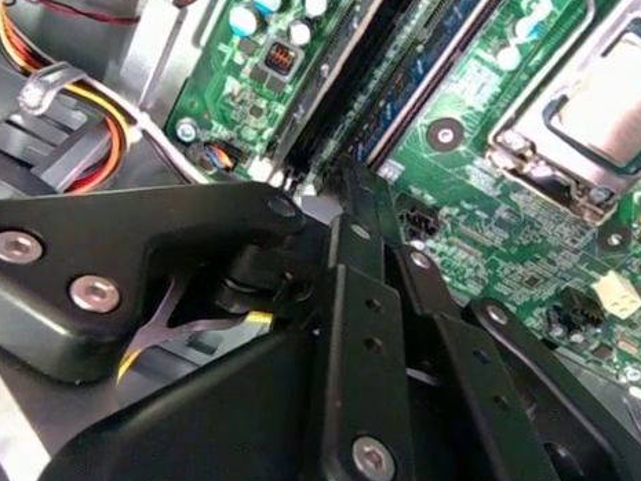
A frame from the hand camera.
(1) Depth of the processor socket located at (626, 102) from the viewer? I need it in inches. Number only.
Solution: 6.4
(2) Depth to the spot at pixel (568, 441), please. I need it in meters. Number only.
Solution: 0.099
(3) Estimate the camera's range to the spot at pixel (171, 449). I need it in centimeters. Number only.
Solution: 6.1
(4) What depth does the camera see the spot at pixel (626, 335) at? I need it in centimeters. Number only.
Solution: 22.2
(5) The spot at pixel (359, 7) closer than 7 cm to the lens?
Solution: no
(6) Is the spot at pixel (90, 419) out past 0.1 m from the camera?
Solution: no
